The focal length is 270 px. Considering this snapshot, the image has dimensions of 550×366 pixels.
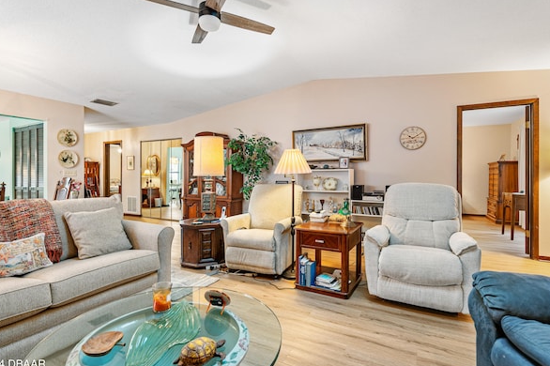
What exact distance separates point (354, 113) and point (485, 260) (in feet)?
8.79

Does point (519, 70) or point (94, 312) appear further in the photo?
point (519, 70)

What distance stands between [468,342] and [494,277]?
3.32 ft

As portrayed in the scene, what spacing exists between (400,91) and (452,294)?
2.90 m

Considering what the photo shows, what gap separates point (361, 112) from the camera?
415 cm

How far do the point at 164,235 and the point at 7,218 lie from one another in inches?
41.1

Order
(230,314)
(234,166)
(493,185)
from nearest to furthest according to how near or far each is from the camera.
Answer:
(230,314) → (234,166) → (493,185)

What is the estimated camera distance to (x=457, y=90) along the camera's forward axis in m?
3.70

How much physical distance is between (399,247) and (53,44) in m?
4.02

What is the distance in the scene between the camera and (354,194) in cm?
396

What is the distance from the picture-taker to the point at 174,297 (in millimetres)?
1657

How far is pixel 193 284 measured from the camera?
2.74 m

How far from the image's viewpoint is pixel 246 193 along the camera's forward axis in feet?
15.7

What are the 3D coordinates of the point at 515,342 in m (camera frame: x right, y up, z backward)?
(0.85, -0.56, -0.96)

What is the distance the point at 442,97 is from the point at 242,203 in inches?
140

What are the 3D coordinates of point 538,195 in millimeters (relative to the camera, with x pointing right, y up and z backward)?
(3434, -165, -3572)

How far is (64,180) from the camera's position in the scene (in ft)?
14.1

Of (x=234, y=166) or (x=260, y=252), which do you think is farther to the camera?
(x=234, y=166)

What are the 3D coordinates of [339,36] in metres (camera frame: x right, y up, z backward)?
(0.69, 1.58, -2.90)

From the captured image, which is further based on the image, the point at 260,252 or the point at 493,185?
the point at 493,185

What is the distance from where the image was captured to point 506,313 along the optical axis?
106cm

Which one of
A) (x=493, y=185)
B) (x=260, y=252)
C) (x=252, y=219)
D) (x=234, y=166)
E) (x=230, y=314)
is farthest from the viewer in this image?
(x=493, y=185)

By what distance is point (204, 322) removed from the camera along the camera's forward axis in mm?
1373
